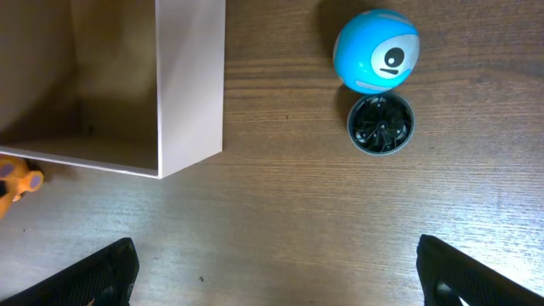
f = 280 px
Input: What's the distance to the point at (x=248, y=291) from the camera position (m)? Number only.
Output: 0.322
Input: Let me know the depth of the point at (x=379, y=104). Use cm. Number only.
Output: 22.5
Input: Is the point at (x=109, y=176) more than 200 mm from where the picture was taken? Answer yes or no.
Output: yes
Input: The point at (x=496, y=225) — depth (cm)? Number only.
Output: 24.0
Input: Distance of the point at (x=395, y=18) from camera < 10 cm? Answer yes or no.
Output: no
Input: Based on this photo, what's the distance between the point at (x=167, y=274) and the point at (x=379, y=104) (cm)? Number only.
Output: 31.9
